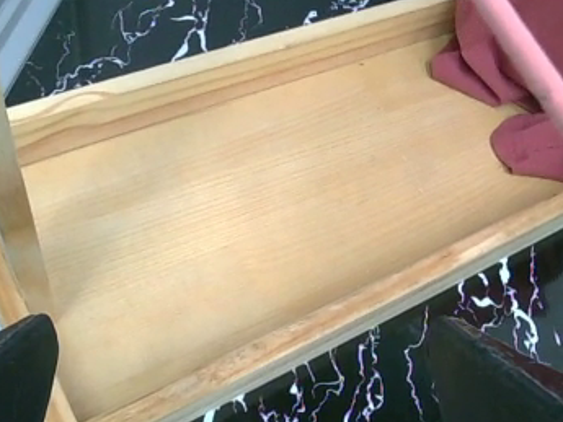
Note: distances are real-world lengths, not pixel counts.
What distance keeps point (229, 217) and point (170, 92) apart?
106 millimetres

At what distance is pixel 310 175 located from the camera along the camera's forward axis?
511 millimetres

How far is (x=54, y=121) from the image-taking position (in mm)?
441

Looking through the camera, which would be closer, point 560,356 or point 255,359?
point 255,359

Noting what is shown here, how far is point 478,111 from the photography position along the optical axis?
23.26 inches

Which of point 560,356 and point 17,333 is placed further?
point 560,356

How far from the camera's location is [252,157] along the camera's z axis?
509 mm

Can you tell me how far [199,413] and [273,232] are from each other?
0.148m

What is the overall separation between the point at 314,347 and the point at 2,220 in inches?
8.09

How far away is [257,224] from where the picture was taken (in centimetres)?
47.5

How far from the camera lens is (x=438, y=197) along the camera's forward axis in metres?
0.525

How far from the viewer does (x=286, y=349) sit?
1.236 ft

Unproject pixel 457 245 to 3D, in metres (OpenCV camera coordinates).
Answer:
(0.122, 0.024, 0.446)

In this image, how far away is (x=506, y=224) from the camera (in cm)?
46.5

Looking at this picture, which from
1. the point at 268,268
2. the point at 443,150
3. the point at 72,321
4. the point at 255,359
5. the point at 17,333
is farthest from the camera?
the point at 443,150

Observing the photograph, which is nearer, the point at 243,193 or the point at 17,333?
the point at 17,333

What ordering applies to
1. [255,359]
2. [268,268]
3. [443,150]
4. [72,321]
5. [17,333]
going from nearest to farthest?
[17,333]
[255,359]
[72,321]
[268,268]
[443,150]

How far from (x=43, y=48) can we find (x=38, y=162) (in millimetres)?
125

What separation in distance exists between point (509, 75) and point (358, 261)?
24.2 centimetres

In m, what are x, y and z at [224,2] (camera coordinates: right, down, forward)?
(-0.054, -0.196, 0.610)

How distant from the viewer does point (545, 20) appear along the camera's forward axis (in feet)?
1.750

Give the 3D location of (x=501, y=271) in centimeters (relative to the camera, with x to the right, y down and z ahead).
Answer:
(17.3, 4.8, 50.6)

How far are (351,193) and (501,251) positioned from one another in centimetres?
12.1
